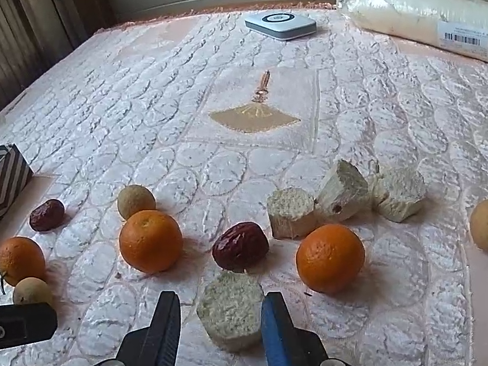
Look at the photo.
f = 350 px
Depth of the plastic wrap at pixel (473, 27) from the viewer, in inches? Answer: Roughly 9.4 in from the viewpoint.
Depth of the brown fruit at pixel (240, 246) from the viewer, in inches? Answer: Roughly 6.6 in from the viewpoint.
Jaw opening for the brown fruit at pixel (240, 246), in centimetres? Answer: It's about 2.8 cm across.
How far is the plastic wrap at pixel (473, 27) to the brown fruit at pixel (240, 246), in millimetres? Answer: Best guess: 338 mm.
